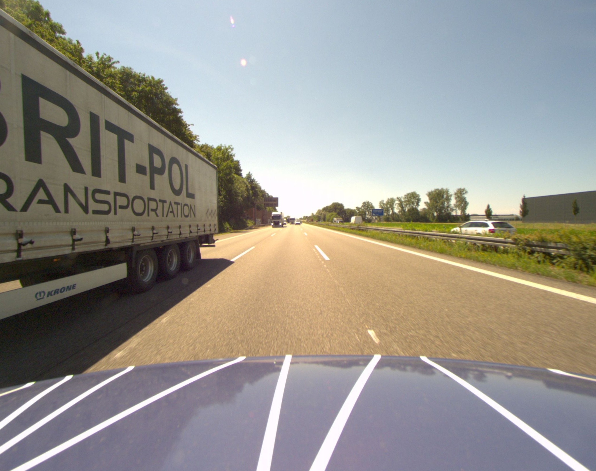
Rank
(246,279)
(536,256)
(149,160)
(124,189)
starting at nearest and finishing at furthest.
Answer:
(124,189), (149,160), (246,279), (536,256)

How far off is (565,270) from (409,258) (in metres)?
4.40

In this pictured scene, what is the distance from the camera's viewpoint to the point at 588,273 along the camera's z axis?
24.1 ft

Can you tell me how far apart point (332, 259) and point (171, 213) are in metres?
6.60

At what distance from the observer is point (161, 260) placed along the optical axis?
6683 millimetres

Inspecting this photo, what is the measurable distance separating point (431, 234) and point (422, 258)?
18.9 feet

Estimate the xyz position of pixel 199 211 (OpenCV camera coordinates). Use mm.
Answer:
(-3488, -856, 9037)

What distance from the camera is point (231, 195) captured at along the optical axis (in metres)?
51.2

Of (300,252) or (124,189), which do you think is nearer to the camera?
(124,189)

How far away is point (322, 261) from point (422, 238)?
29.3 feet

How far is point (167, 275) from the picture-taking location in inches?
267

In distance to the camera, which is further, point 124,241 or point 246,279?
point 246,279

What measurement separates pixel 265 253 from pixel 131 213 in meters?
8.56

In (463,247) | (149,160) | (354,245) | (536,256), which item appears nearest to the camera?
(149,160)

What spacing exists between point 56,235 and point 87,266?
1502mm

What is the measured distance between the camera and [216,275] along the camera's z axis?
26.6 ft

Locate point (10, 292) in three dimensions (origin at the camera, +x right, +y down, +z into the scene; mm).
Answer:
(-3666, 730, 3236)

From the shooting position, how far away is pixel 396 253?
12.6 m

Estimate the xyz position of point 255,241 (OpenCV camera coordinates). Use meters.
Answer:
(-3.60, 0.46, 21.45)

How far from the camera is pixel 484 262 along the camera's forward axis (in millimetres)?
9415

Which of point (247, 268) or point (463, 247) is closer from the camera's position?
point (247, 268)

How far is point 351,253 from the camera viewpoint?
41.5 ft

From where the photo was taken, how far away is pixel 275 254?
515 inches
